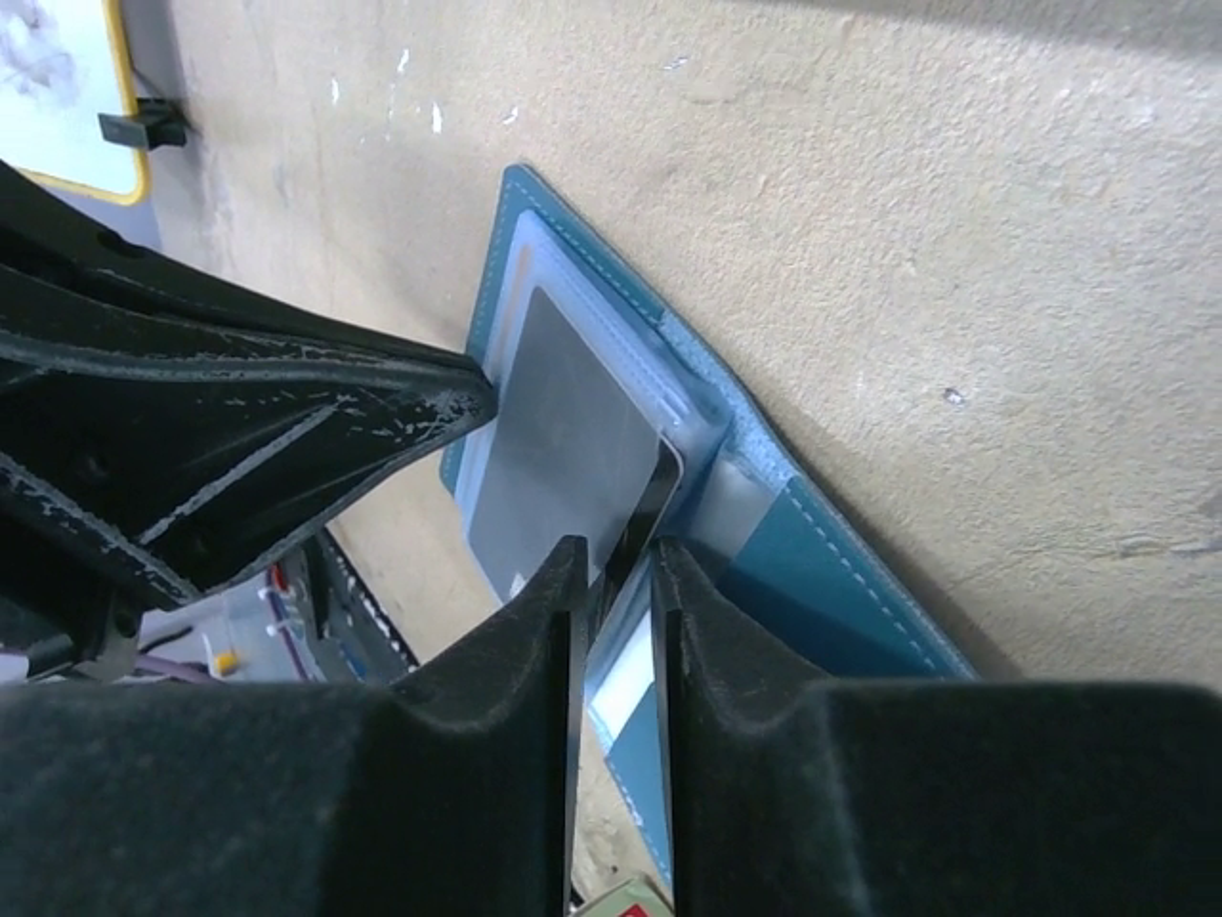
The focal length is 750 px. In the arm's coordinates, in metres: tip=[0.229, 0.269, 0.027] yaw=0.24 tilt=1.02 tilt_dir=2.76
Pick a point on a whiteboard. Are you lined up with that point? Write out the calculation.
Whiteboard: pixel (65, 75)
Where the gripper would land if lowered straight down: (624, 546)
Gap right in the picture ≈ -0.413 m
Gap up in the picture ≈ 0.118 m
Picture right, in the arm's axes = (cos(yaw), sin(yaw)) = (cos(0.24), sin(0.24)) = (0.971, 0.238)
Picture up, in the arm's axes = (-sin(yaw), cos(yaw)) = (-0.238, 0.971)
Move = gap right * picture right + gap up * picture up = -0.413 * (0.971, 0.238) + 0.118 * (-0.238, 0.971) = (-0.429, 0.016) m
Target = tip + move = (0.229, 0.269) + (-0.429, 0.016) = (-0.200, 0.285) m
Length of the move = sqrt((-0.429)^2 + 0.016^2) = 0.429 m
Lined up (within 0.02 m)? 0.429 >= 0.02, so no
